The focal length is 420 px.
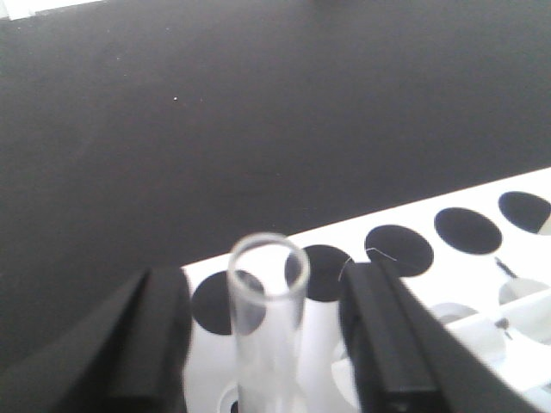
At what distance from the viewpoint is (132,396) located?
6.9 cm

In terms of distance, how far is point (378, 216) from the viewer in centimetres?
15.8

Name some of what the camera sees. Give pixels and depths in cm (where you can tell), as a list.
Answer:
- white perforated rack [482, 275]: 13.9 cm
- clear glass test tube [268, 327]

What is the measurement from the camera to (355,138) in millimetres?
345

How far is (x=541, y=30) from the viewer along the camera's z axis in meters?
0.49

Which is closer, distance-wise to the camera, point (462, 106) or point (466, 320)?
point (466, 320)

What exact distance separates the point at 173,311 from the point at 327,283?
0.07 meters

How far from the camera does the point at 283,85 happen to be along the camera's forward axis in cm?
40.6

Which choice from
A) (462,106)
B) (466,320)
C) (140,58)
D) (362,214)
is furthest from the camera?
(140,58)

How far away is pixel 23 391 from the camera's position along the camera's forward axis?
0.209ft

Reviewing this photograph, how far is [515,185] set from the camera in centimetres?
17.1

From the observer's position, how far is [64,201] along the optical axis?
0.29 m

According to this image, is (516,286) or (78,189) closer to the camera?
(516,286)

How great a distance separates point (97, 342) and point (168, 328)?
13 mm

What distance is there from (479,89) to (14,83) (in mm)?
440

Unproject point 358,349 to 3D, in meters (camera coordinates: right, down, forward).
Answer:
(0.019, 0.033, 0.087)

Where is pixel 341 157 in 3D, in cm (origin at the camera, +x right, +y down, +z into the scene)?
(5.8, -2.3, 32.7)
